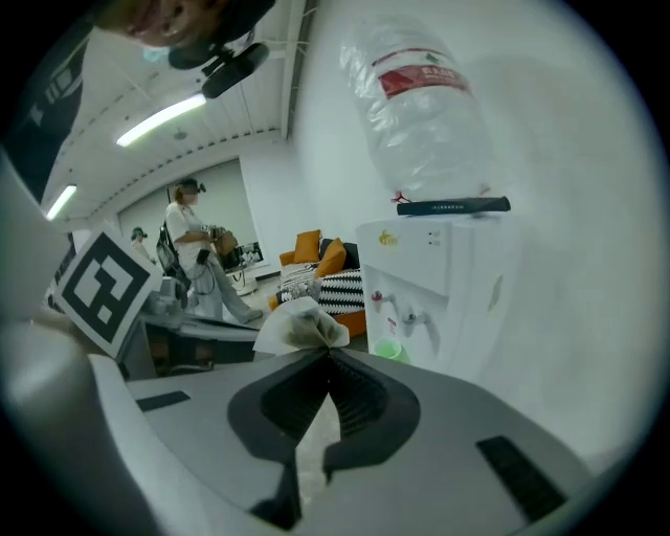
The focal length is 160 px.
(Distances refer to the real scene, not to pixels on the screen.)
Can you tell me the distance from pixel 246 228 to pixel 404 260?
3243 mm

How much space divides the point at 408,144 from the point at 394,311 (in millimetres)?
362

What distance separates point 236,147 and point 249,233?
172.8 centimetres

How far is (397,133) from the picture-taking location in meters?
0.217

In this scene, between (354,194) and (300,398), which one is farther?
(354,194)

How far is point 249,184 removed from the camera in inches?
99.13

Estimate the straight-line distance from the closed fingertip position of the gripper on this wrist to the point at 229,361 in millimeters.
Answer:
80

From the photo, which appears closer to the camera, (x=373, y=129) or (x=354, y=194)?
(x=373, y=129)

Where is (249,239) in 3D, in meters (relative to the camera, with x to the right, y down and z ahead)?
(-1.623, -0.628, 2.890)

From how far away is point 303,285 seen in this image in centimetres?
81.0

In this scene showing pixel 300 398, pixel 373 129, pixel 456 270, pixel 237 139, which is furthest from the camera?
pixel 237 139

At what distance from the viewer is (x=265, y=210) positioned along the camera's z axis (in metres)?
2.693

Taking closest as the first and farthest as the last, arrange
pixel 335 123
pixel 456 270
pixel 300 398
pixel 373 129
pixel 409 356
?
pixel 300 398
pixel 456 270
pixel 373 129
pixel 409 356
pixel 335 123

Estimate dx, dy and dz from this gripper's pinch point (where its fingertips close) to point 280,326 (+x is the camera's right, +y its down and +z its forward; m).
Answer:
(-0.031, -0.013, 0.003)

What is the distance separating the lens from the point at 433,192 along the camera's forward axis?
229mm

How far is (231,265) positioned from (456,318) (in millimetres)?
3432

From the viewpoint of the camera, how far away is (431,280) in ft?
0.674

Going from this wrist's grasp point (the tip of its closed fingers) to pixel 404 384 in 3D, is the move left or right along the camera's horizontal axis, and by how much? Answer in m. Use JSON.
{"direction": "right", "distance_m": 0.039}

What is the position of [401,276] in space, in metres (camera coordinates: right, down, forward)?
(0.124, 0.011, 0.271)

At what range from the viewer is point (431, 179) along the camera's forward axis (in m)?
0.220

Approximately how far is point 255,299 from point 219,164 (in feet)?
8.977

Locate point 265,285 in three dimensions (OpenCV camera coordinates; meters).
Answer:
(-1.217, 0.260, 2.762)

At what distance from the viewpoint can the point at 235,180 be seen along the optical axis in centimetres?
254.1

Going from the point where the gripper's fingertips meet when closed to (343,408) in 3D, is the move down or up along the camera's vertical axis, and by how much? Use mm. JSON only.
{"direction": "down", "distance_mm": 35}

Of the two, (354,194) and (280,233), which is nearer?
(354,194)

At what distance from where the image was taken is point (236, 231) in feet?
9.174

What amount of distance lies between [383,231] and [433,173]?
0.136 metres
